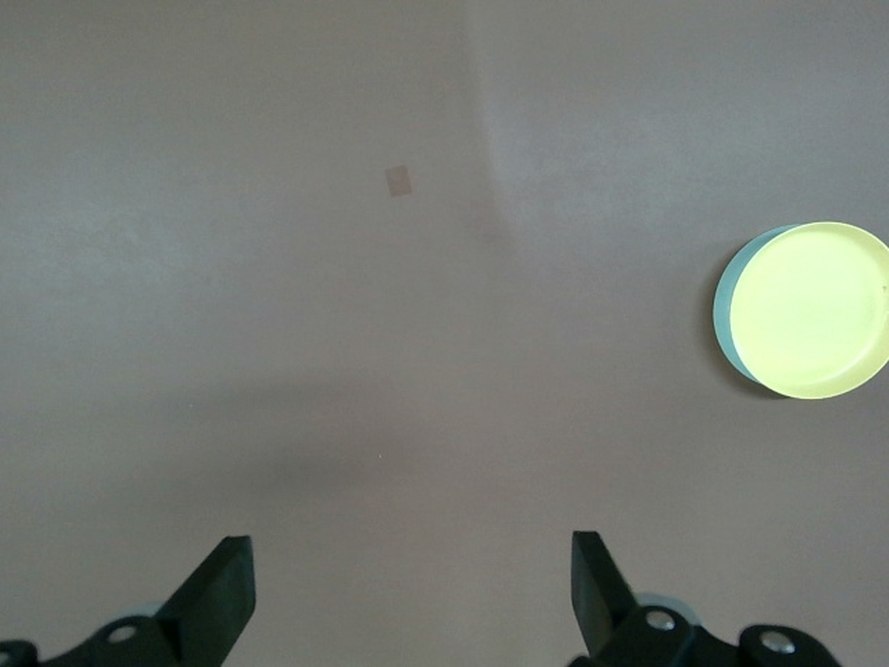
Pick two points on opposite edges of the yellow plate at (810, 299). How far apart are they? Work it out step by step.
True size ≈ 18.5 cm
Opposite edges: (809, 224), (809, 398)
Size in pixels = 398 - 224 = 174 px
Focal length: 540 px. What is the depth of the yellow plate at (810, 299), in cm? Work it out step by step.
Depth = focal length * true size / size in pixels = 540 * 18.5 / 174 = 57.4 cm
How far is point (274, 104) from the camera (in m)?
0.562
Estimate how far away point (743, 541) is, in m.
0.625
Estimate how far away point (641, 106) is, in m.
0.559
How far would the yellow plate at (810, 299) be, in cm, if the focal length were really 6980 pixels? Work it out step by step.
Depth = focal length * true size / size in pixels = 6980 * 18.5 / 174 = 742.1 cm
